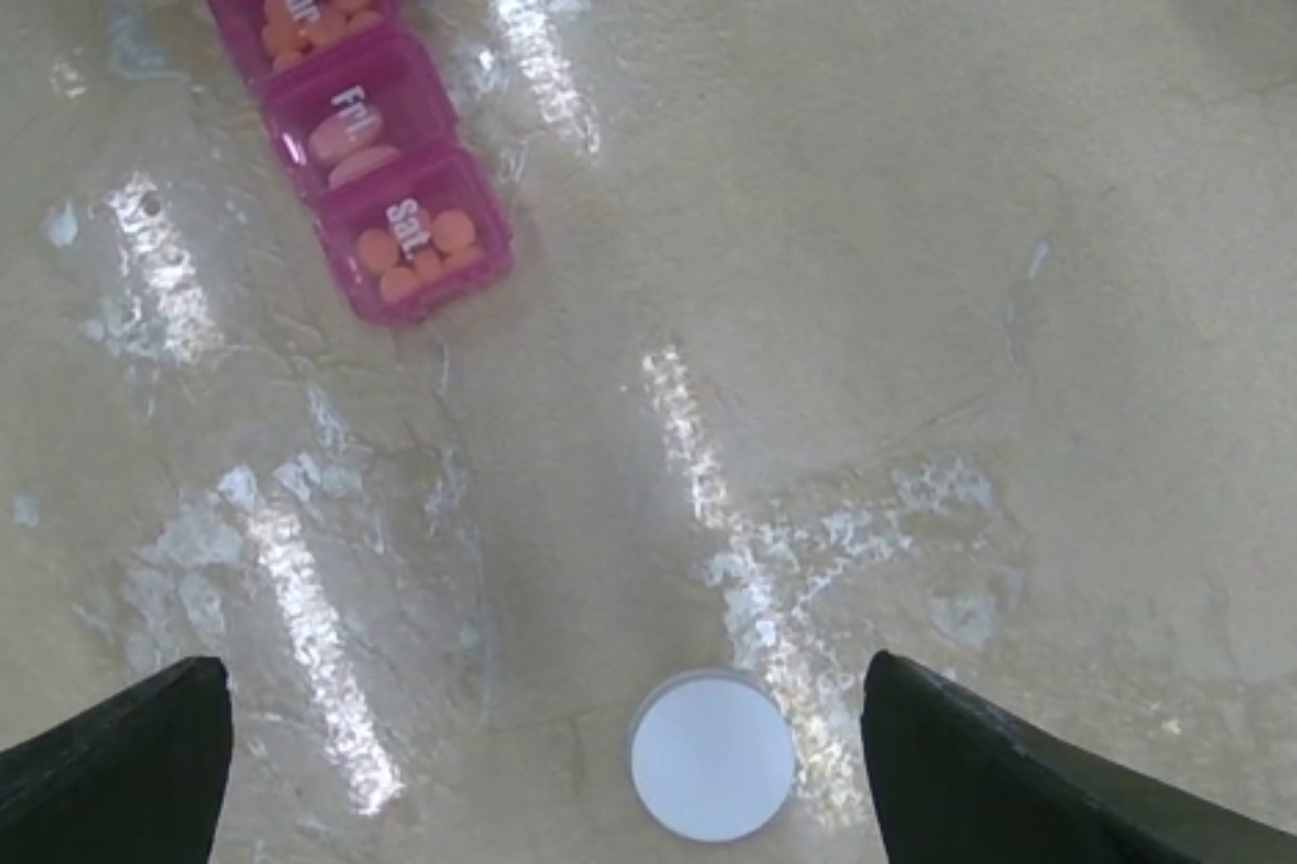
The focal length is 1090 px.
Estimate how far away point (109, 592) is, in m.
0.268
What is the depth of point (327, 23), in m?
0.244
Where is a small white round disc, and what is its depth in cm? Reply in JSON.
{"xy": [713, 752], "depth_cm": 25.4}
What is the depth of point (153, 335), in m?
0.265
